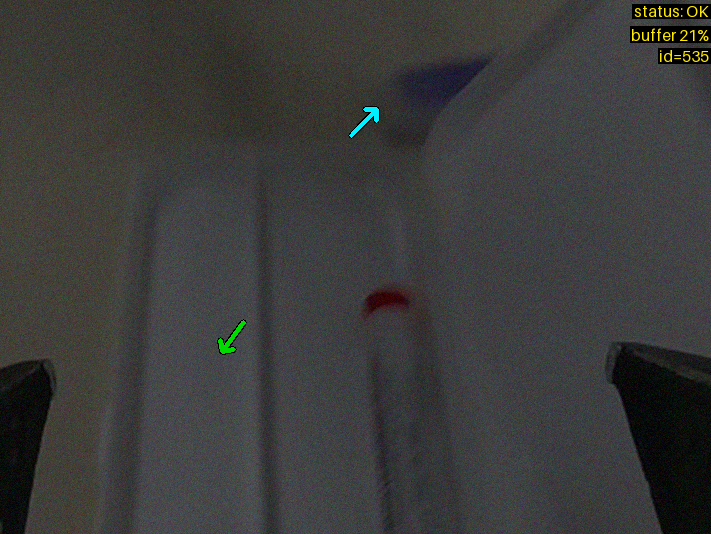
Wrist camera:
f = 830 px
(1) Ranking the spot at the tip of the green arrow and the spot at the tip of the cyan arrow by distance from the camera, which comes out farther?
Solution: the spot at the tip of the cyan arrow
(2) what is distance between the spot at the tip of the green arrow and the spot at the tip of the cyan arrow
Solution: 0.110 m
